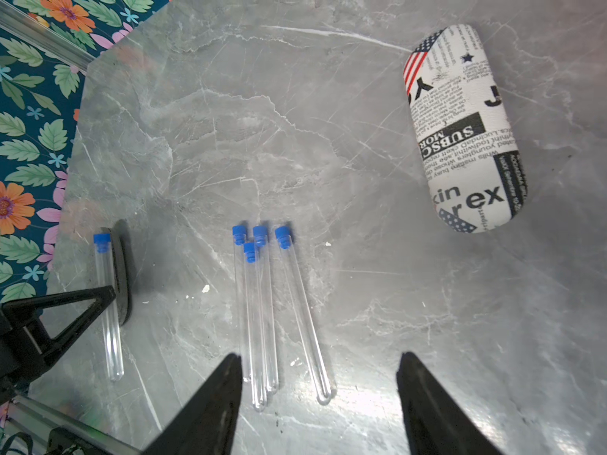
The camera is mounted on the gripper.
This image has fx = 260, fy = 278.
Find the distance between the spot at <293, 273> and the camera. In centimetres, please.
Around 27.0 centimetres
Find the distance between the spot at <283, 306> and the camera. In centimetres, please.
Around 27.0 centimetres
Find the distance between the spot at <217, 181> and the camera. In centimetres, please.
Around 35.1 centimetres
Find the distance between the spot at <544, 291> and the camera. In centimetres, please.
Around 17.0 centimetres
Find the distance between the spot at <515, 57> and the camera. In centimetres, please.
Around 19.9 centimetres
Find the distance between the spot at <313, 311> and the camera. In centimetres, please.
Around 25.3 centimetres
